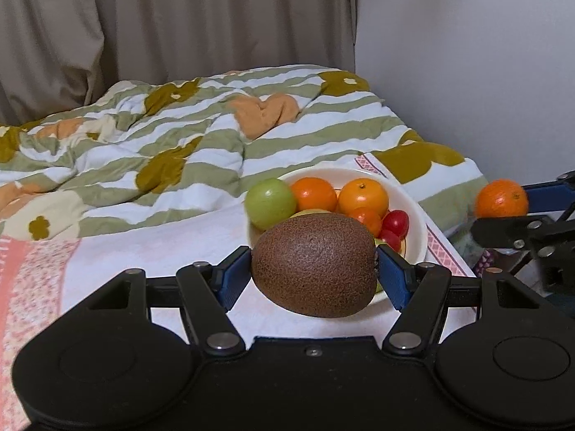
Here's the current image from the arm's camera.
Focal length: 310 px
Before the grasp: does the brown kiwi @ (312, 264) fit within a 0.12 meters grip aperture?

yep

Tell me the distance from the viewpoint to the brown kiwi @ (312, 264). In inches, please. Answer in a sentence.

Measured from the camera, the brown kiwi @ (312, 264) is 5.0 inches away.

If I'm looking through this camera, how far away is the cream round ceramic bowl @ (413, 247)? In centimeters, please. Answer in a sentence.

The distance between the lens and the cream round ceramic bowl @ (413, 247) is 32.1 centimeters.

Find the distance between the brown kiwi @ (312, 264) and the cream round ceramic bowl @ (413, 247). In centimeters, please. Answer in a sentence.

The 3D distance between the brown kiwi @ (312, 264) and the cream round ceramic bowl @ (413, 247) comes to 22.5 centimeters.

